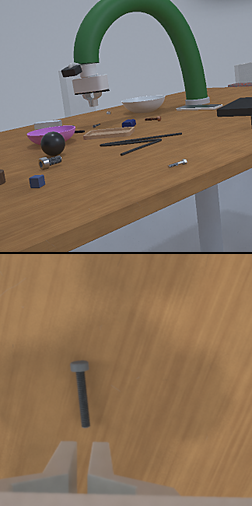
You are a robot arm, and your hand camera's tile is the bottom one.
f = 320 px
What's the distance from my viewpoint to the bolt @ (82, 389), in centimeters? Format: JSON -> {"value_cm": 16.9}
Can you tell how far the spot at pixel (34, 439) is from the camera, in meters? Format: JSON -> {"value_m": 0.184}
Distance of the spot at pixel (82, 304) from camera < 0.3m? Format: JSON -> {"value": true}
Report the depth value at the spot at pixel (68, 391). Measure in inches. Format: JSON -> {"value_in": 6.9}
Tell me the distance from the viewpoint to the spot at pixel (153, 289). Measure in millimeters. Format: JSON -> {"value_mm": 162}
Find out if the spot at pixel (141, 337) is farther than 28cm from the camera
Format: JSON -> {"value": false}
